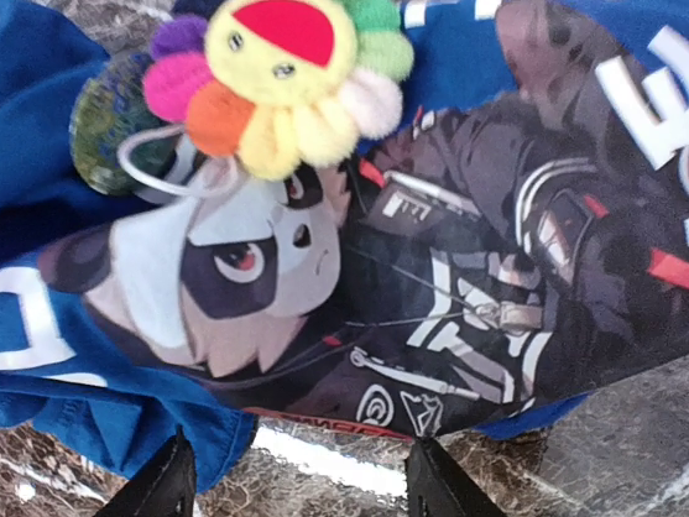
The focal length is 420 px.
**Is the blue garment near <0, 192> still farther away than 2.9 cm along the line the tool tip is pointing?**
Yes.

**How far forward, along the gripper's axis, is the round multicoloured brooch near <276, 82> from the tips of the jaws, in centimeters?**
4.7 cm.

**Determine whether the blue garment near <0, 192> is positioned to the right of the gripper in the frame.**
No.

**how much to nudge the hand left or right for the round multicoloured brooch near <276, 82>
I need it in centimeters.**
0.7 cm left.

**On the wrist camera, does the arm need to shift up or down to be pointed dead at the blue garment near <0, 192>?**
Up.

